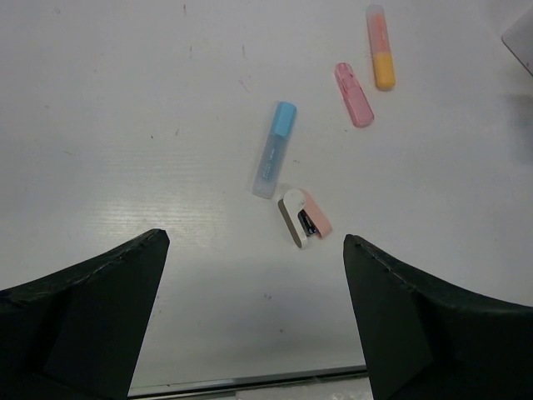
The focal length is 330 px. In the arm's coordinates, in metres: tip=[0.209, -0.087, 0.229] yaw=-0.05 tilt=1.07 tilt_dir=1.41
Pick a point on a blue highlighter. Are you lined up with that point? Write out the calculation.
Blue highlighter: pixel (272, 156)
Spot straight below the gripper: (223, 252)
Offset right in the image: about 0.053 m
Offset up in the image: about 0.109 m
Image right, in the arm's axes = (cos(yaw), sin(yaw)) = (cos(-0.05), sin(-0.05)) = (0.999, -0.050)
Image up, in the arm's axes = (-sin(yaw), cos(yaw)) = (0.050, 0.999)
Move = offset right * image right + offset up * image up = 0.053 * (0.999, -0.050) + 0.109 * (0.050, 0.999) = (0.058, 0.106) m
Goal = tip + move = (0.209, -0.087) + (0.058, 0.106) = (0.267, 0.019) m
Length of the move = sqrt(0.058^2 + 0.106^2) = 0.121 m
Lined up (within 0.02 m)? 0.121 >= 0.02, so no
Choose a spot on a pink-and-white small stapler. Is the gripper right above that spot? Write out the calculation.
Pink-and-white small stapler: pixel (306, 221)
Spot straight below the gripper: (223, 252)
Offset right in the image: about 0.088 m
Offset up in the image: about 0.034 m
Image right, in the arm's axes = (cos(yaw), sin(yaw)) = (cos(-0.05), sin(-0.05)) = (0.999, -0.050)
Image up, in the arm's axes = (-sin(yaw), cos(yaw)) = (0.050, 0.999)
Move = offset right * image right + offset up * image up = 0.088 * (0.999, -0.050) + 0.034 * (0.050, 0.999) = (0.090, 0.030) m
Goal = tip + move = (0.209, -0.087) + (0.090, 0.030) = (0.299, -0.057) m
Length of the move = sqrt(0.090^2 + 0.030^2) = 0.095 m
Lined up (within 0.02 m)? 0.095 >= 0.02, so no
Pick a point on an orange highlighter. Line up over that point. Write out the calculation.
Orange highlighter: pixel (380, 47)
Spot straight below the gripper: (223, 252)
Offset right in the image: about 0.191 m
Offset up in the image: about 0.262 m
Image right, in the arm's axes = (cos(yaw), sin(yaw)) = (cos(-0.05), sin(-0.05)) = (0.999, -0.050)
Image up, in the arm's axes = (-sin(yaw), cos(yaw)) = (0.050, 0.999)
Move = offset right * image right + offset up * image up = 0.191 * (0.999, -0.050) + 0.262 * (0.050, 0.999) = (0.204, 0.252) m
Goal = tip + move = (0.209, -0.087) + (0.204, 0.252) = (0.413, 0.165) m
Length of the move = sqrt(0.204^2 + 0.252^2) = 0.324 m
Lined up before the move (within 0.02 m)? 0.324 >= 0.02, so no
